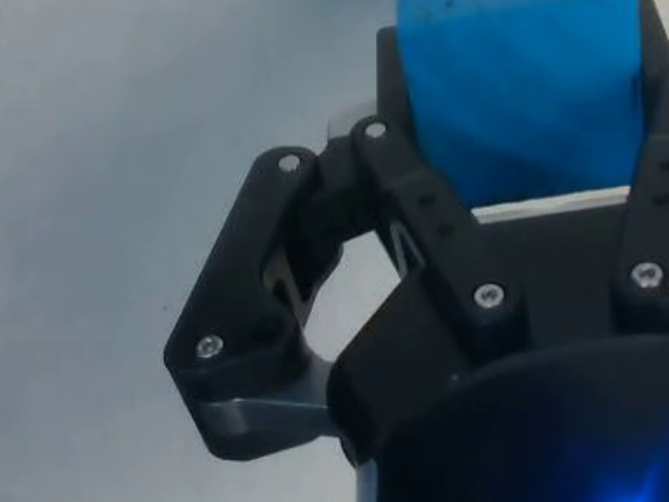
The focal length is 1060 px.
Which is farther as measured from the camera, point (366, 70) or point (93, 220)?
point (93, 220)

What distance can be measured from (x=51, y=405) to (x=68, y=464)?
36mm

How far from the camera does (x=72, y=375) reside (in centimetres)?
44.6

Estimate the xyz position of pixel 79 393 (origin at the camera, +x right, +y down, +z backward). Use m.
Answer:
(-0.105, 0.059, -0.451)

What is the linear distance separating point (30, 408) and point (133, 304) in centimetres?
7.7

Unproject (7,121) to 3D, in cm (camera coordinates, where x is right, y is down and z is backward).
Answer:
(-11.3, -4.5, -37.4)

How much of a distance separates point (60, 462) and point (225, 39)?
223 millimetres

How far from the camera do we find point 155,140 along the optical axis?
37.4cm

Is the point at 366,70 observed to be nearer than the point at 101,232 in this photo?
Yes

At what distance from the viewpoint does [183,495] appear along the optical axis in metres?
0.49

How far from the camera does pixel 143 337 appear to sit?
0.43m

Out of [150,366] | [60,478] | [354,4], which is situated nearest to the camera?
[354,4]

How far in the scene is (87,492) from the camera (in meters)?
0.49

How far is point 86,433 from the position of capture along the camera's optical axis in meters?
0.47

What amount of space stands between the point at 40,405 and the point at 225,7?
203 millimetres

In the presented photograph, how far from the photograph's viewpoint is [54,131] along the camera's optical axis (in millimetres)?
375

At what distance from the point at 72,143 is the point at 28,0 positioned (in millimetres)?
54

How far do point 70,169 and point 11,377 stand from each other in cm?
11.0

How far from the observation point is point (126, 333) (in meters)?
0.43

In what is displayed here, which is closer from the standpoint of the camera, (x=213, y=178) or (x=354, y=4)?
(x=354, y=4)

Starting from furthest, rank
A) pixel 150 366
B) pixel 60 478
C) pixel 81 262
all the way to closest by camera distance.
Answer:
pixel 60 478 > pixel 150 366 > pixel 81 262

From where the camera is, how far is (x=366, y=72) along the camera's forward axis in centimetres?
35.2

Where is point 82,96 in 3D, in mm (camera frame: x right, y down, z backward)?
(-86, -53, -366)
